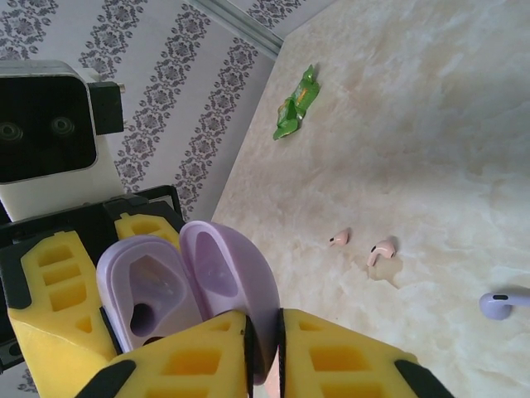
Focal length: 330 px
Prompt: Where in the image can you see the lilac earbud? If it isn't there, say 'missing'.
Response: (505, 304)

